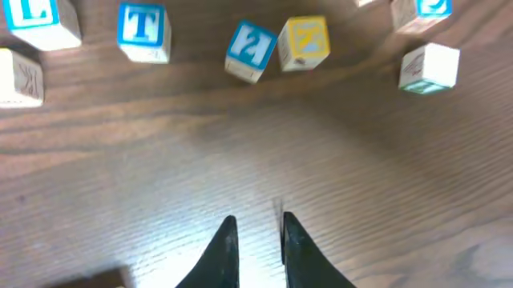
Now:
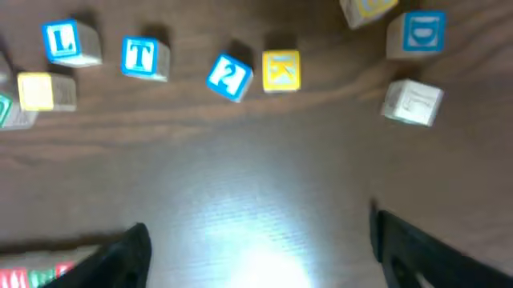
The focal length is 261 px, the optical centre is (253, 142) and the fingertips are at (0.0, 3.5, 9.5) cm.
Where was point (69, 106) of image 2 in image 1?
[33, 100]
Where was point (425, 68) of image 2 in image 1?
[429, 40]
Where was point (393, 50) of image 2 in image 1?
[403, 23]
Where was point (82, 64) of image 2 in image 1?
[52, 46]
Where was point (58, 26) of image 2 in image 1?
out of view
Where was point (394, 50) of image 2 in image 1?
[404, 23]
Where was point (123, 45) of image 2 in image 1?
[119, 13]
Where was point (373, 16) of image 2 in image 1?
out of view
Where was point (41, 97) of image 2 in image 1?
out of view
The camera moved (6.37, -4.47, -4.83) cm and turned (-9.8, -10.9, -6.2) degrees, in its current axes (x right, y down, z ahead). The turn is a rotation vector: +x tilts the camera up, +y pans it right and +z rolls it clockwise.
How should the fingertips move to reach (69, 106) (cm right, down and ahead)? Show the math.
Match in image 1: (33, 100)
Lens distortion: small
With the camera's turn undone = (33, 100) rotated by (9.8, 10.9, 6.2) degrees = (107, 41)
Parallax in y = 41 - 106 = -65 px
Pixels from centre = 41 - 142 = -101 px
Depth = (focal length × move down - pixels from centre × move ahead) / parallax = (261 × (-4.47) - (-101) × (-4.83)) / (-65) = (-1166.67 - 487.83) / (-65) = -1654.5 / (-65) = 25.5 cm
Right of the camera ≈ -18.3 cm
Down from the camera ≈ -3.6 cm
From the fingertips = (right, down, depth) - fingertips = (-18.3, -3.6, 25.5) - (0.0, 3.5, 9.5) = (-18.3, -7.1, 16.0) cm
Would closing now pinch that exact spot? no
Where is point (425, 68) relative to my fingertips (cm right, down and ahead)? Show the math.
Match in image 1: (429, 40)
Lens distortion: small
With the camera's turn undone = (429, 40) rotated by (9.8, 10.9, 6.2) degrees = (552, -12)
Parallax in x = 552 - 425 = 127 px
Pixels from centre = 552 - 253 = 299 px
Depth = (focal length × move right - pixels from centre × move ahead) / parallax = (261 × 6.37 - 299 × (-4.83)) / 127 = (1662.57 - (-1444.17)) / 127 = 3106.74 / 127 = 24.5 cm
Right of the camera ≈ 16.3 cm
Down from the camera ≈ -7.1 cm
From the fingertips = (right, down, depth) - fingertips = (16.3, -7.1, 24.5) - (0.0, 3.5, 9.5) = (16.3, -10.6, 15.0) cm
Would closing now pinch that exact spot? no
